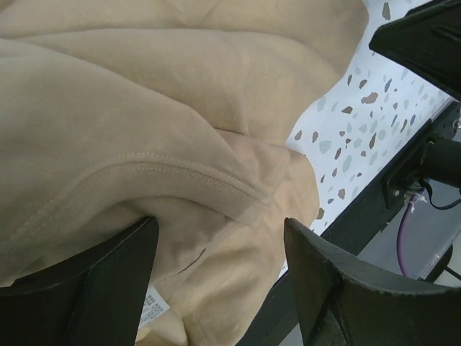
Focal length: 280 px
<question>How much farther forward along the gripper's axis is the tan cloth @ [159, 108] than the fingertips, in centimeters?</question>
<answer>1.8 centimeters.</answer>
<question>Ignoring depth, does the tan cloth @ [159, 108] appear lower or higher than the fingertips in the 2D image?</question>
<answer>Higher.</answer>
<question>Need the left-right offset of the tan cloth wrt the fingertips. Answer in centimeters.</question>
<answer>Left by 2.3 centimeters.</answer>
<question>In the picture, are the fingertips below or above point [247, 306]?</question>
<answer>Above.</answer>
